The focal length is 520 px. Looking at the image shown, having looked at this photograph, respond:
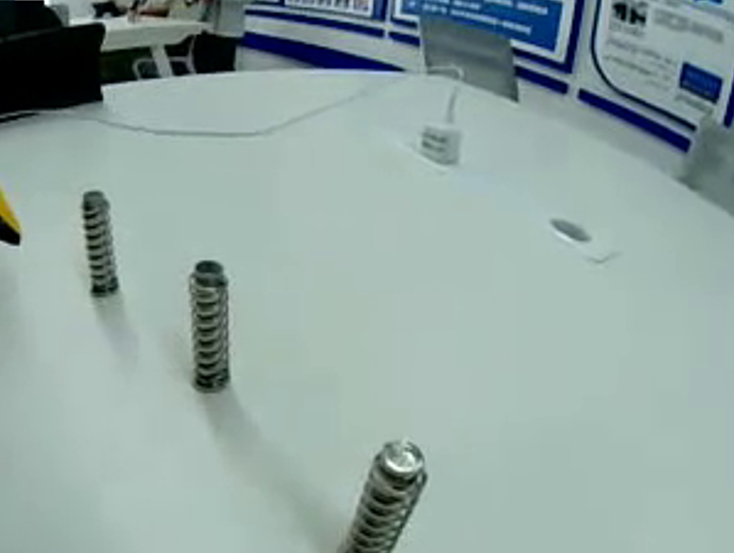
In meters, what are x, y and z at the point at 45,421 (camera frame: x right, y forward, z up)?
(-0.130, 0.175, -0.057)

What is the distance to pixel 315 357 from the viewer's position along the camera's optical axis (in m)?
0.24

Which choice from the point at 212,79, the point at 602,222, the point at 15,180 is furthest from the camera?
the point at 212,79

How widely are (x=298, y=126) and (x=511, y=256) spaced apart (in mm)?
322

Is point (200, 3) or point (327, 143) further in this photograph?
point (200, 3)

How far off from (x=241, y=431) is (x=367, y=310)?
0.362 ft

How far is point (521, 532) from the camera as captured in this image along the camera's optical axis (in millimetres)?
177

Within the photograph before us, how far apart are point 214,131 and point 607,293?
423 millimetres

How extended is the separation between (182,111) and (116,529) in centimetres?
56.4

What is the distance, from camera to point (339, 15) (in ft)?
10.09

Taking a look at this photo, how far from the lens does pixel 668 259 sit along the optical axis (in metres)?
0.47

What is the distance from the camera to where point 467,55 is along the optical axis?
163.3 centimetres

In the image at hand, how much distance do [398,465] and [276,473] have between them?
7.4 centimetres

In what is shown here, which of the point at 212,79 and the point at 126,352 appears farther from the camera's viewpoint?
the point at 212,79

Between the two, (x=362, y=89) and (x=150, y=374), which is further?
(x=362, y=89)

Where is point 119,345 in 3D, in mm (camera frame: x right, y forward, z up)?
(-117, 224, -31)

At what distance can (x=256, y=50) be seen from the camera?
3.90 meters

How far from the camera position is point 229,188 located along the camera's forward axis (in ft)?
1.32

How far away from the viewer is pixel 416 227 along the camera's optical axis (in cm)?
39.0

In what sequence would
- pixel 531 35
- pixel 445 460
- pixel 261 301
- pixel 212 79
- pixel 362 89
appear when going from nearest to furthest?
1. pixel 445 460
2. pixel 261 301
3. pixel 212 79
4. pixel 362 89
5. pixel 531 35

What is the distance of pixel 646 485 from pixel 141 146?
0.50m

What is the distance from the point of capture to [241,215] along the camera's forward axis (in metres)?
0.36

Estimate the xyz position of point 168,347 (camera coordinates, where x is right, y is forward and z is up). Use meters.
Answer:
(-0.093, 0.229, -0.033)
